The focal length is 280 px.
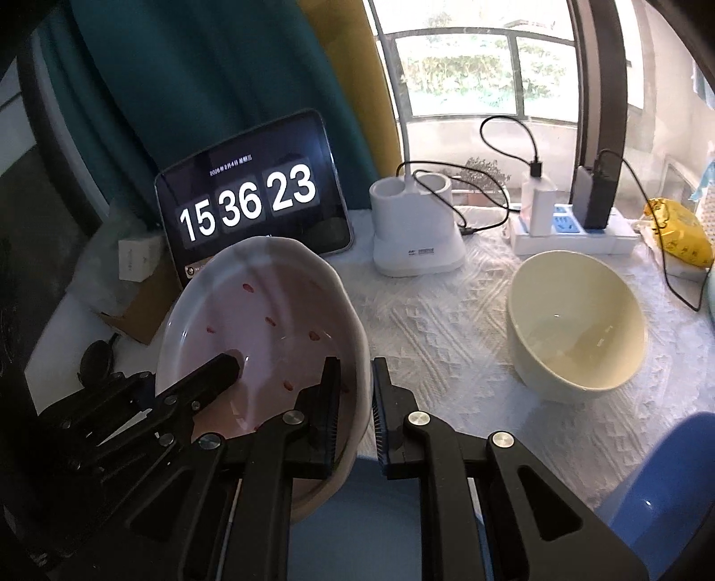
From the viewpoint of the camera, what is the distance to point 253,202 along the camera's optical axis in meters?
0.30

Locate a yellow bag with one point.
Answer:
(679,232)

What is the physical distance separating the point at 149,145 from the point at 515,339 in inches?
20.87

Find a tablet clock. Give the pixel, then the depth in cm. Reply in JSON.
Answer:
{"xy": [255, 210], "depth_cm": 30.4}

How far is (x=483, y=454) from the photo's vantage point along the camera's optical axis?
0.07 m

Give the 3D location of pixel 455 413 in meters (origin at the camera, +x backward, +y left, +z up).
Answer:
(-0.180, -0.075, -0.090)

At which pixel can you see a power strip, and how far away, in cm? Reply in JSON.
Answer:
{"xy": [577, 228], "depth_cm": 23.4}

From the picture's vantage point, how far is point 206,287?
0.13 meters

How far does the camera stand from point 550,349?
0.612 feet

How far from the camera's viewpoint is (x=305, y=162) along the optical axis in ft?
0.94

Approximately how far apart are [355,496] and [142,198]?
1.769 feet

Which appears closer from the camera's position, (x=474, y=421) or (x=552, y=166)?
(x=474, y=421)

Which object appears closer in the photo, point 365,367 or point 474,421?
point 365,367

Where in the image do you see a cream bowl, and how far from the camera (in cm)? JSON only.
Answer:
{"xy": [577, 326], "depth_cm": 17.9}

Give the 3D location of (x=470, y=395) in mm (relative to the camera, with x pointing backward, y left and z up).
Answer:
(-186, -89, -79)

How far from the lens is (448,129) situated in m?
1.42

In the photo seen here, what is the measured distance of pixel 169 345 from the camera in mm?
121

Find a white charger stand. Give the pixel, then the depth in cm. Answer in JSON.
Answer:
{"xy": [416, 232], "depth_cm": 28.6}

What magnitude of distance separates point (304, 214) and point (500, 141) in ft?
5.39

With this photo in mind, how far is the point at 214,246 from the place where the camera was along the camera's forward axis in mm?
317

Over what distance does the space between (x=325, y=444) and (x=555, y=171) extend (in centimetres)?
206.5

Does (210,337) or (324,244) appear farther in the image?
(324,244)

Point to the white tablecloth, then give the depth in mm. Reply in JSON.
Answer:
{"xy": [438, 322], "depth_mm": 239}
